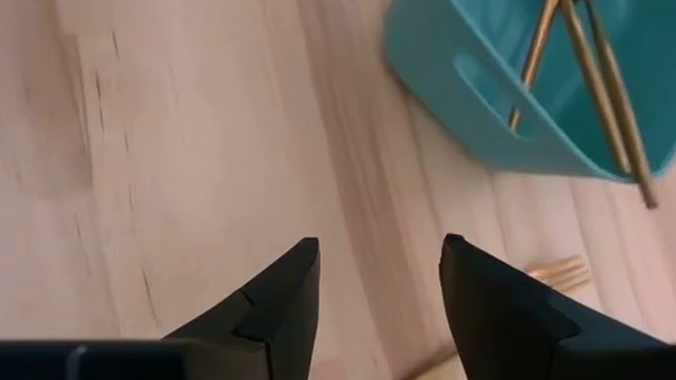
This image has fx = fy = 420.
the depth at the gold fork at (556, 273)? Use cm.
24.6 cm

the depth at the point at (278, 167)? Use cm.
21.1 cm

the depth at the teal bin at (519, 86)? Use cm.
15.7 cm

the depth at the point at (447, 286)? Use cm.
10.0 cm

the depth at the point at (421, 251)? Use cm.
22.7 cm

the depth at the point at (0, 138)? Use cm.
18.1 cm

